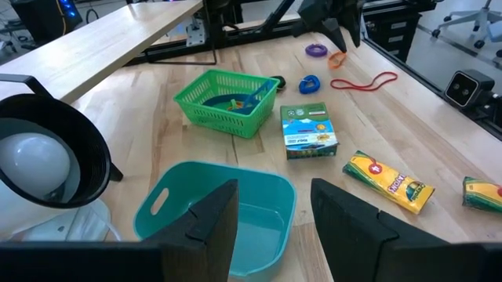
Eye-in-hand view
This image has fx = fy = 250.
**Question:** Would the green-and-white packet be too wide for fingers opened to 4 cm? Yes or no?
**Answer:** Yes.

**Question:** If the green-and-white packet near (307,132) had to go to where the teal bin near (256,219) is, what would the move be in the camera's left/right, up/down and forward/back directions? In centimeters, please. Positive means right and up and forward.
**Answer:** (-7.4, -10.5, -6.3)

